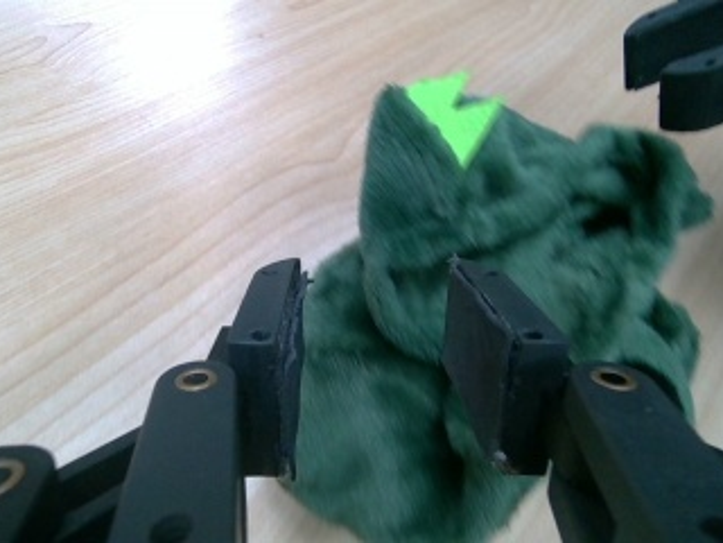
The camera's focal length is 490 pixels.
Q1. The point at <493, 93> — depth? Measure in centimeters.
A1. 30.1 cm

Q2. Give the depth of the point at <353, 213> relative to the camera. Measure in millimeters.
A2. 233 mm

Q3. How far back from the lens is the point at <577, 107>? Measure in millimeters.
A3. 310 mm

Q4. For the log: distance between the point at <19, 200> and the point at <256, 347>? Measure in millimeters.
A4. 188 mm

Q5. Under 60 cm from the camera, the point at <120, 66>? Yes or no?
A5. yes

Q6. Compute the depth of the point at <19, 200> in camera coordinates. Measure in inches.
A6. 7.9 in

